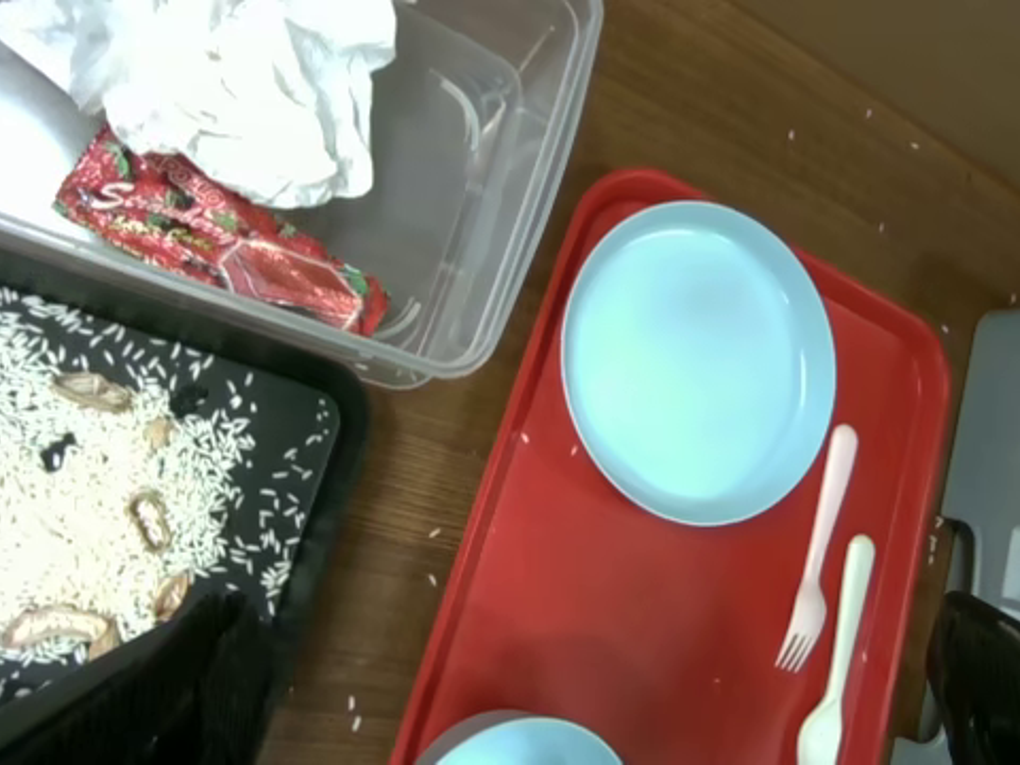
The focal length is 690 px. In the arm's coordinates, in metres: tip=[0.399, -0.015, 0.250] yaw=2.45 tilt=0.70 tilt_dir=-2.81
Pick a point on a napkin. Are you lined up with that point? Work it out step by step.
Napkin: at (241, 88)
Spot straight below the gripper: (377, 513)
Gap right in the picture ≈ -0.069 m
Gap up in the picture ≈ 0.177 m
Picture right, in the arm's axes = (cos(yaw), sin(yaw)) = (cos(2.45), sin(2.45)) = (-0.770, 0.638)
Picture up, in the arm's axes = (-sin(yaw), cos(yaw)) = (-0.638, -0.770)
Move = gap right · picture right + gap up · picture up = -0.069 · (-0.770, 0.638) + 0.177 · (-0.638, -0.770) = (-0.060, -0.180) m
Target = tip + move = (0.399, -0.015) + (-0.060, -0.180) = (0.339, -0.195) m
Distance to move = √((-0.060)² + (-0.180)²) = 0.190 m
Lined up (within 0.02 m)? 0.190 ≥ 0.02, so no
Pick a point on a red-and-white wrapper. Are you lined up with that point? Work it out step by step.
Red-and-white wrapper: at (219, 222)
Spot straight below the gripper: (377, 513)
Gap right in the picture ≈ -0.075 m
Gap up in the picture ≈ 0.129 m
Picture right, in the arm's axes = (cos(yaw), sin(yaw)) = (cos(2.45), sin(2.45)) = (-0.770, 0.638)
Picture up, in the arm's axes = (-sin(yaw), cos(yaw)) = (-0.638, -0.770)
Move = gap right · picture right + gap up · picture up = -0.075 · (-0.770, 0.638) + 0.129 · (-0.638, -0.770) = (-0.025, -0.147) m
Target = tip + move = (0.399, -0.015) + (-0.025, -0.147) = (0.374, -0.162) m
Distance to move = √((-0.025)² + (-0.147)²) = 0.149 m
Lined up (within 0.02 m)? 0.149 ≥ 0.02, so no
